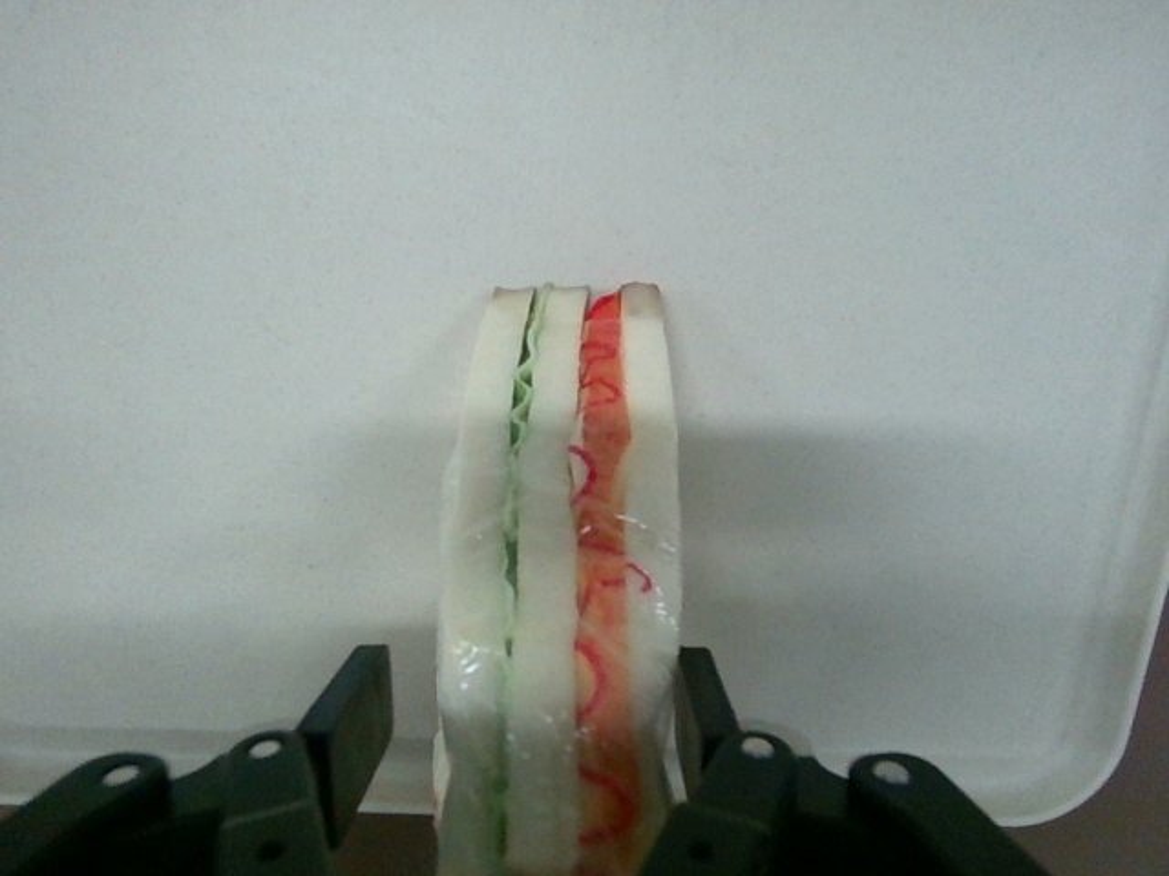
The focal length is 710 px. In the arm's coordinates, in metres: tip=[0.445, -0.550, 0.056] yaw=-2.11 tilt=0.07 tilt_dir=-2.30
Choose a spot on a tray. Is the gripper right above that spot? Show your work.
Tray: pixel (877, 274)
Spot straight below the gripper: (536, 674)
Gap right in the image: about 0.097 m
Gap up in the image: about 0.093 m
Image right, in the arm's axes = (cos(yaw), sin(yaw)) = (cos(-2.11), sin(-2.11)) = (-0.513, -0.858)
Image up, in the arm's axes = (-sin(yaw), cos(yaw)) = (0.858, -0.513)
Move = gap right * image right + gap up * image up = 0.097 * (-0.513, -0.858) + 0.093 * (0.858, -0.513) = (0.030, -0.131) m
Target = tip + move = (0.445, -0.550) + (0.030, -0.131) = (0.475, -0.681) m
Distance to move = sqrt(0.030^2 + (-0.131)^2) = 0.134 m
Lined up (within 0.02 m)? 0.134 >= 0.02, so no
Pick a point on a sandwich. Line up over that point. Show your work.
Sandwich: pixel (558, 550)
Spot straight below the gripper: (536, 674)
Gap right in the image: about 0.006 m
Gap up in the image: about 0.034 m
Image right, in the arm's axes = (cos(yaw), sin(yaw)) = (cos(-2.11), sin(-2.11)) = (-0.513, -0.858)
Image up, in the arm's axes = (-sin(yaw), cos(yaw)) = (0.858, -0.513)
Move = gap right * image right + gap up * image up = 0.006 * (-0.513, -0.858) + 0.034 * (0.858, -0.513) = (0.026, -0.023) m
Target = tip + move = (0.445, -0.550) + (0.026, -0.023) = (0.471, -0.573) m
Distance to move = sqrt(0.026^2 + (-0.023)^2) = 0.035 m
Lined up before the move (within 0.02 m)? 0.035 >= 0.02, so no
